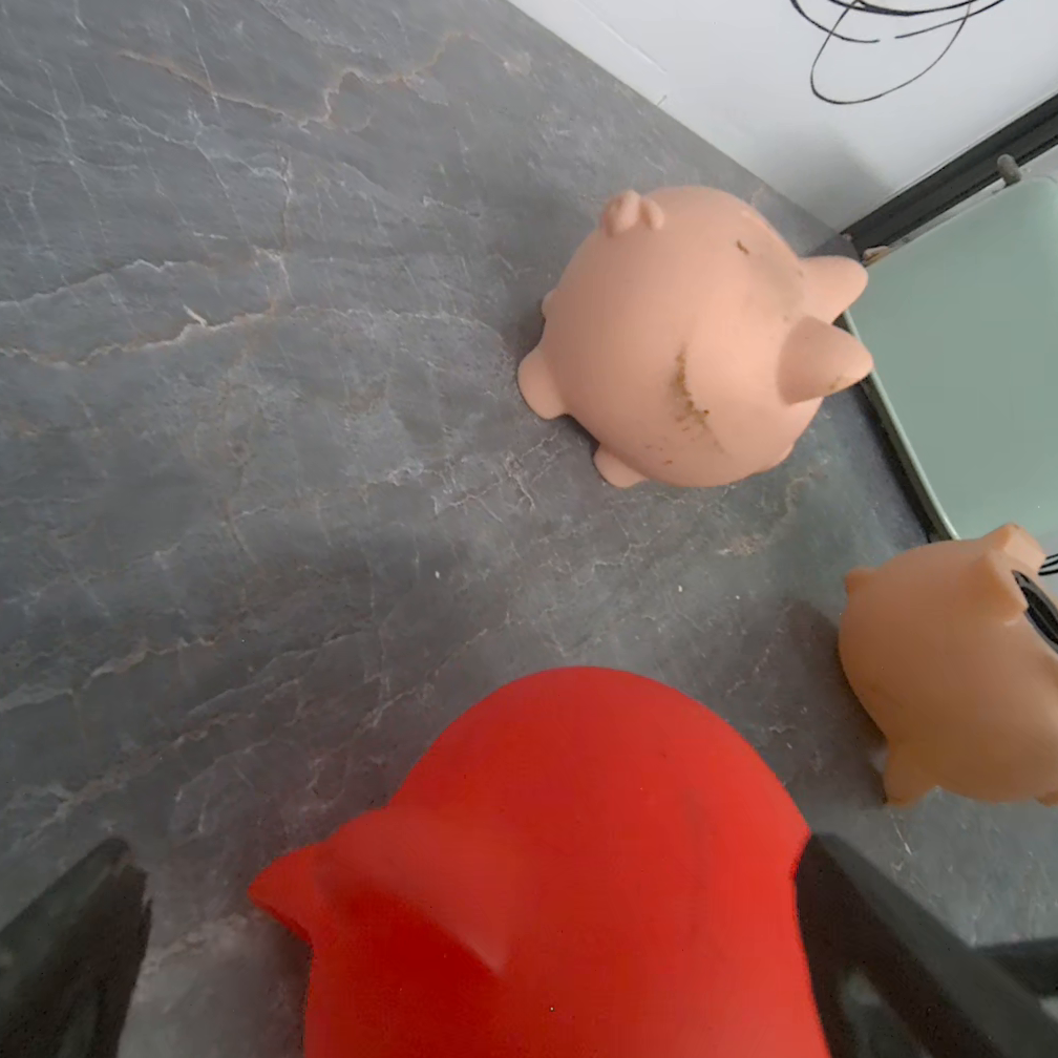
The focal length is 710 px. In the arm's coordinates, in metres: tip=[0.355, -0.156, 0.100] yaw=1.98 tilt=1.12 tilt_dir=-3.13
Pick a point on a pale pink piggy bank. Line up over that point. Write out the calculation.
Pale pink piggy bank: at (694, 355)
Spot straight below the gripper: (203, 861)
Error right in the image ≈ 0.121 m
Error up in the image ≈ 0.147 m
Image right, in the arm's axes = (cos(yaw), sin(yaw)) = (cos(1.98), sin(1.98)) = (-0.398, 0.917)
Image up, in the arm's axes = (-sin(yaw), cos(yaw)) = (-0.917, -0.398)
Move = error right × image right + error up × image up = 0.121 × (-0.398, 0.917) + 0.147 × (-0.917, -0.398) = (-0.183, 0.052) m
Target = tip + move = (0.355, -0.156) + (-0.183, 0.052) = (0.172, -0.104) m
Length of the move = √((-0.183)² + 0.052²) = 0.190 m
Lined up already (within 0.02 m)? 0.190 ≥ 0.02, so no
